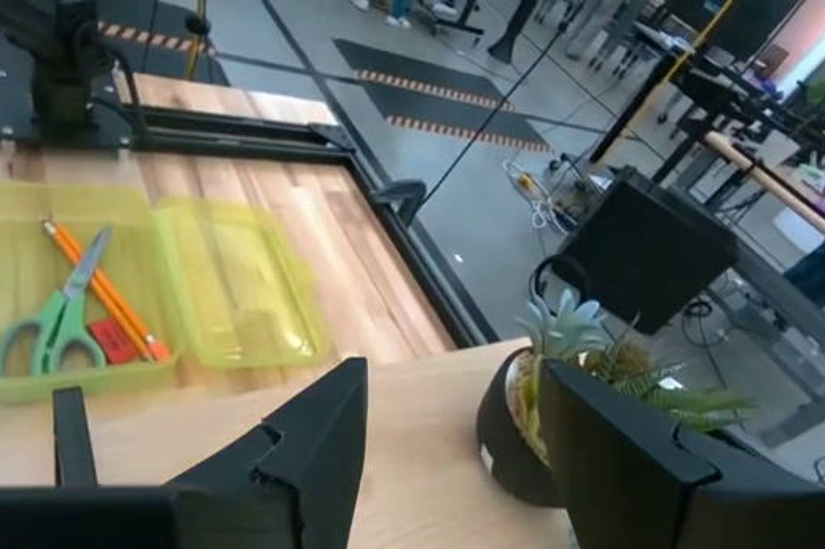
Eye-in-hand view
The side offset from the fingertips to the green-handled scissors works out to 29.9cm left.
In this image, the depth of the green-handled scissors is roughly 42.0cm.
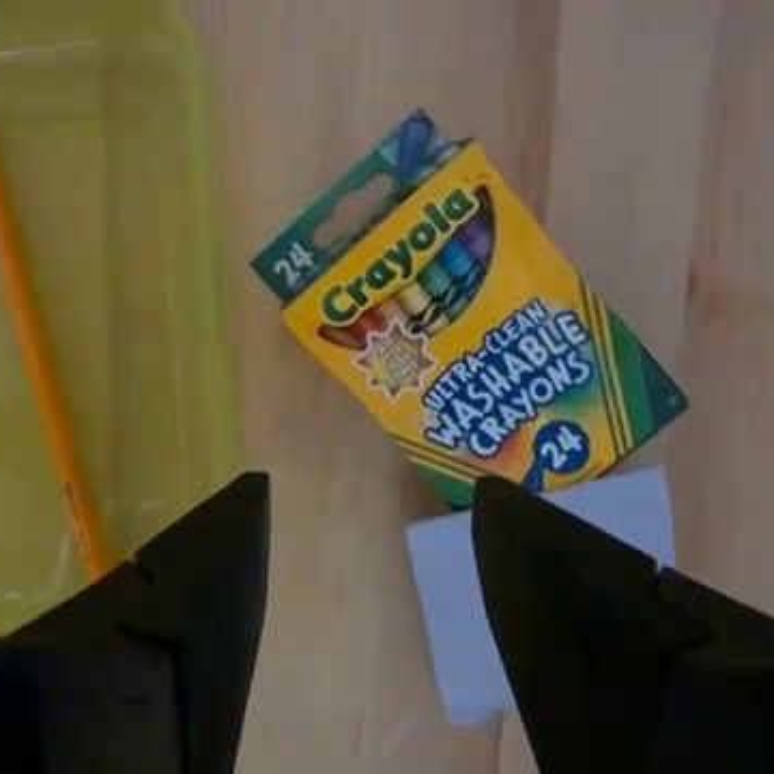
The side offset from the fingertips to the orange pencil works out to 9.5cm left.
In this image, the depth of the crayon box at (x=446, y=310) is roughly 19.7cm.
